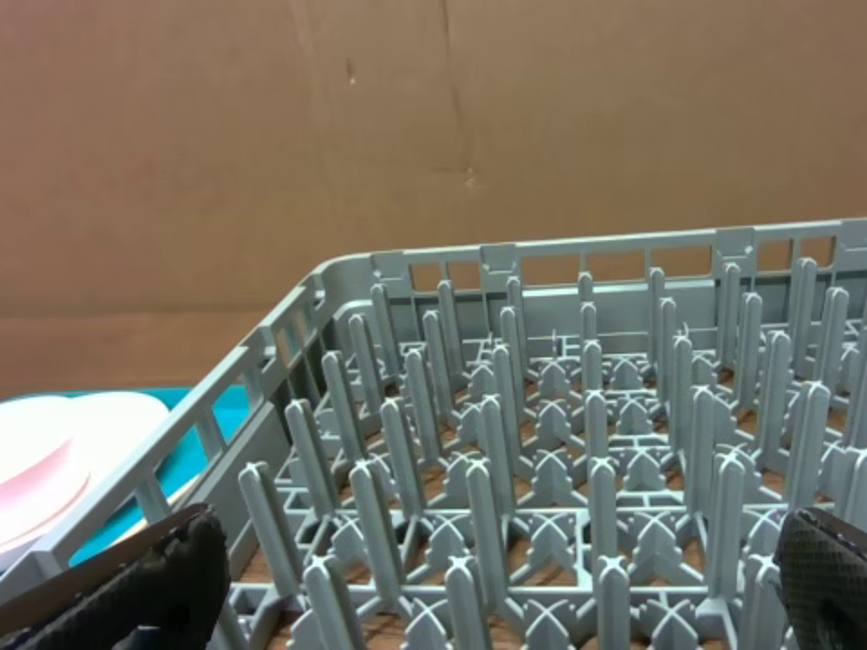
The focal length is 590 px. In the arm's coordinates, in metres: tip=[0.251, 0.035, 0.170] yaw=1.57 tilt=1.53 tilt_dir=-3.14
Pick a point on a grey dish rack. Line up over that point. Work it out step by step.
Grey dish rack: at (457, 416)
Going straight down, the gripper lands: below the image
Error right in the image ≈ -0.051 m
Error up in the image ≈ 0.278 m
Image right, in the arm's axes = (cos(yaw), sin(yaw)) = (cos(1.57), sin(1.57)) = (0.001, 1.000)
Image up, in the arm's axes = (-sin(yaw), cos(yaw)) = (-1.000, 0.001)
Move = error right × image right + error up × image up = -0.051 × (0.001, 1.000) + 0.278 × (-1.000, 0.001) = (-0.278, -0.051) m
New position = tip + move = (0.251, 0.035) + (-0.278, -0.051) = (-0.027, -0.016) m
Distance to move = √((-0.278)² + (-0.051)²) = 0.283 m
Lined up before moving (within 0.02 m)? 0.283 ≥ 0.02, so no
